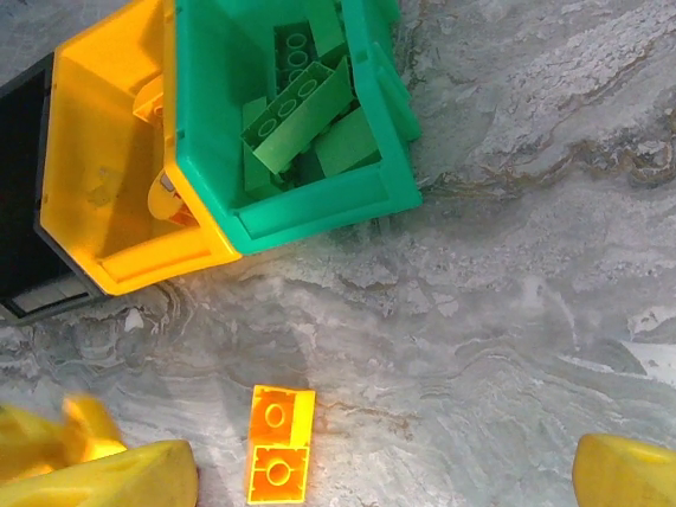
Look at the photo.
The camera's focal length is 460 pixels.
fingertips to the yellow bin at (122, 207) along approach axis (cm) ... 27.0
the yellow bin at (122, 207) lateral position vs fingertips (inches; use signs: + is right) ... -7.7
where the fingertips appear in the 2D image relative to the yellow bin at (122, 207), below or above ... below
